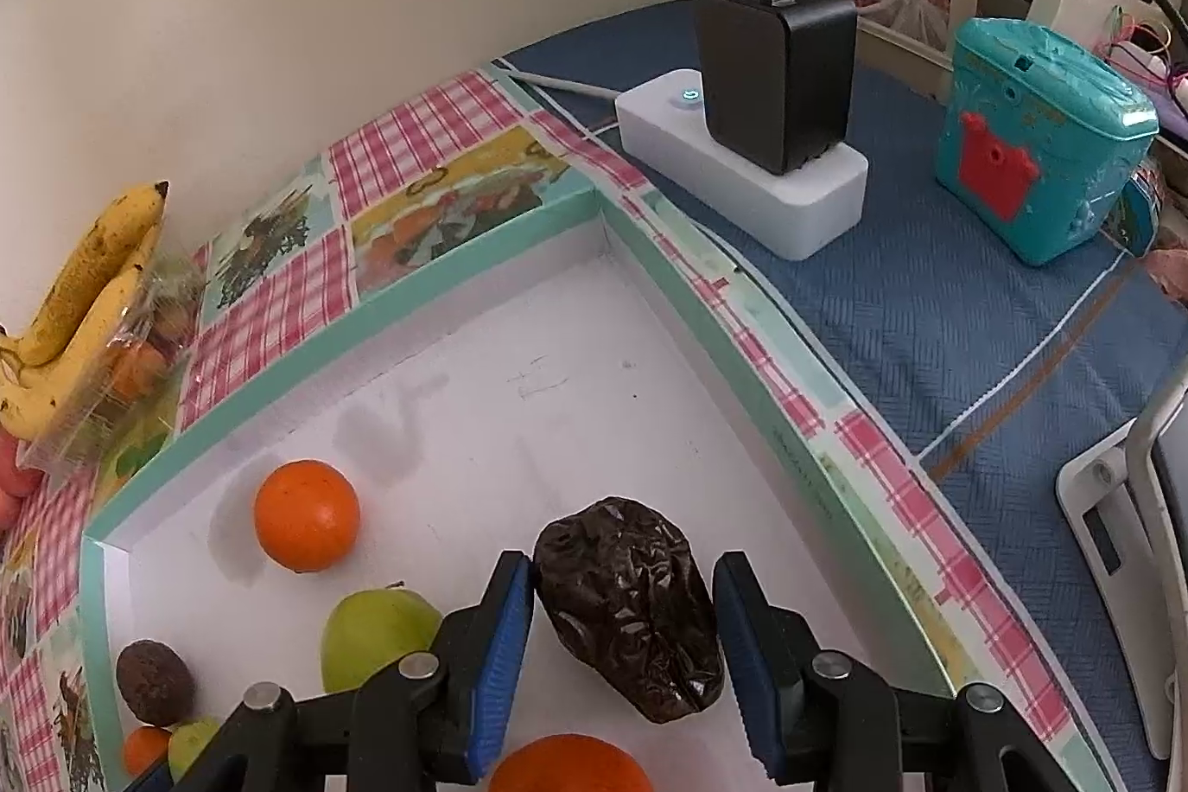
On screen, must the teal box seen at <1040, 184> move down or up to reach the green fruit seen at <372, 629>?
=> down
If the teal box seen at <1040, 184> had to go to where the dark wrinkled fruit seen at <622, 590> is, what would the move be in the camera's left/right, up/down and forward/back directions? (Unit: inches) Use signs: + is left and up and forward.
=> 6.1, -4.8, -1.1
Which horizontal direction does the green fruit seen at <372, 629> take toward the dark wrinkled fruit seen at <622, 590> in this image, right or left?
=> right
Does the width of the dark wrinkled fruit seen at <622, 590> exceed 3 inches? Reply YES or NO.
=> NO
